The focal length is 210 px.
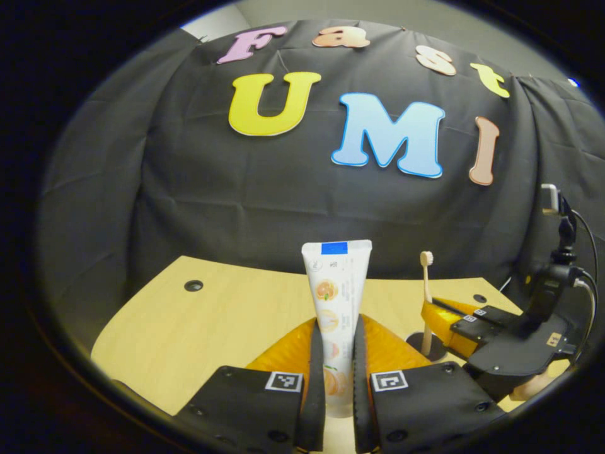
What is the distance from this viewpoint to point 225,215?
0.799 meters

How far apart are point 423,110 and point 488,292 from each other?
2.867 ft

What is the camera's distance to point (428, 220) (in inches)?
26.38

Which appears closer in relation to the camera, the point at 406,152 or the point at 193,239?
the point at 406,152

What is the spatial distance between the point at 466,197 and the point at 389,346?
2.740 feet

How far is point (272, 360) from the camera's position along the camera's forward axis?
0.264ft

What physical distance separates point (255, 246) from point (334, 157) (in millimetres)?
501

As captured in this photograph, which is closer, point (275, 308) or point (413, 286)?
point (275, 308)

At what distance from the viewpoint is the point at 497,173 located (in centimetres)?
53.7

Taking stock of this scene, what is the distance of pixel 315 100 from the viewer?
0.626 meters

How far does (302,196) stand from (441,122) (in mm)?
654

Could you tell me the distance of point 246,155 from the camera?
2.367 feet

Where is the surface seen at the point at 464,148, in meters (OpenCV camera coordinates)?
(0.626, -0.374, 0.551)

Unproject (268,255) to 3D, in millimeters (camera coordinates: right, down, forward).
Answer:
(-144, 132, 817)

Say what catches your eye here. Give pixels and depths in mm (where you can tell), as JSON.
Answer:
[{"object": "pale toothbrush", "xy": [425, 283]}, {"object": "cup", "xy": [433, 347]}, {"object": "white toothpaste tube", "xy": [335, 297], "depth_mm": 103}]

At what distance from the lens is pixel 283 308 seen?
1.599 ft

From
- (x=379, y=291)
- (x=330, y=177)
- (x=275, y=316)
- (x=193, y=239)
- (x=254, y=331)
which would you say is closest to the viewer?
(x=254, y=331)

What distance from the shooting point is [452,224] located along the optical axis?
0.652m
